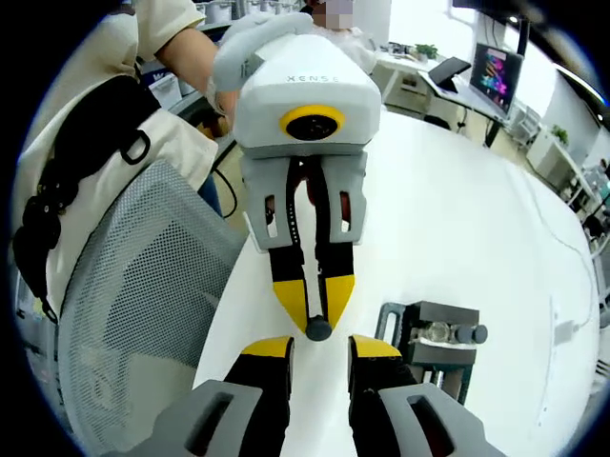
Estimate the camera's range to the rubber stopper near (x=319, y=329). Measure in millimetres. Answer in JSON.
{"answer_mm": 128}
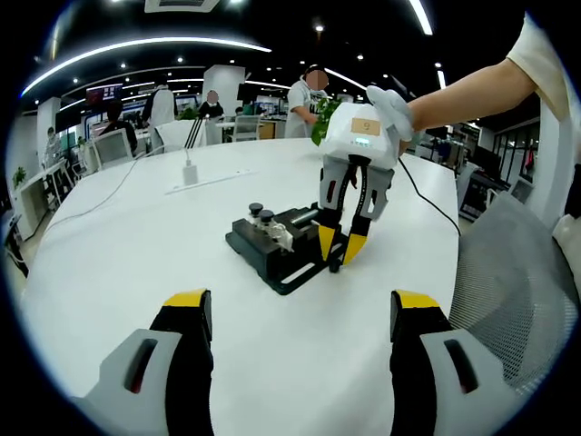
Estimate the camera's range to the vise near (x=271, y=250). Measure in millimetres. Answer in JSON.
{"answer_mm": 201}
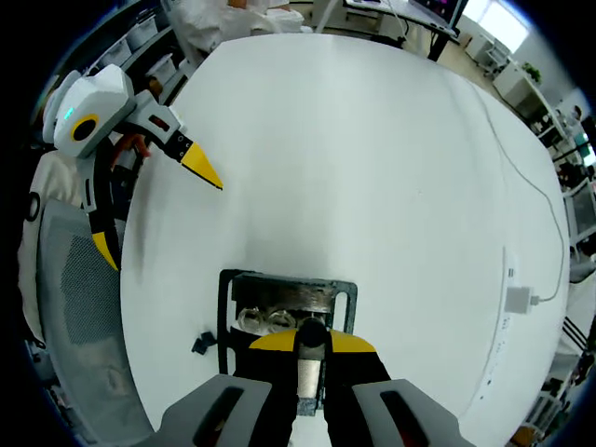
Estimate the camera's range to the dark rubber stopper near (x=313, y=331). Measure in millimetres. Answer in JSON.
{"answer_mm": 115}
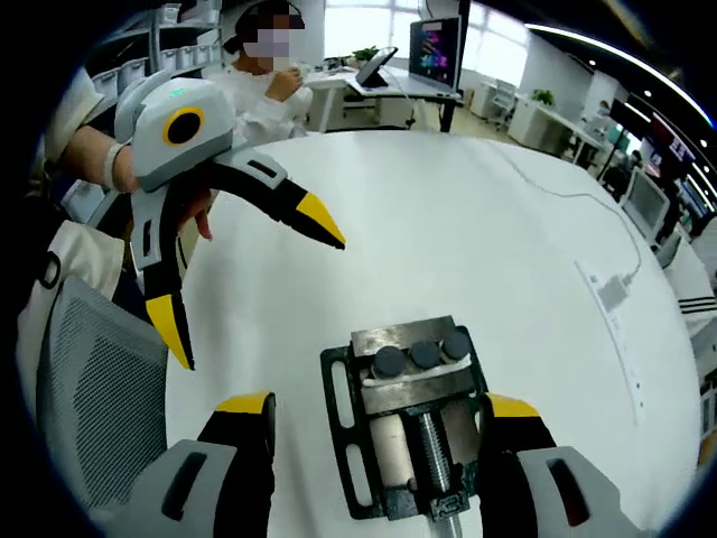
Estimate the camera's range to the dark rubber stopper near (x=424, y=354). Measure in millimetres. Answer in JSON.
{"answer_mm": 141}
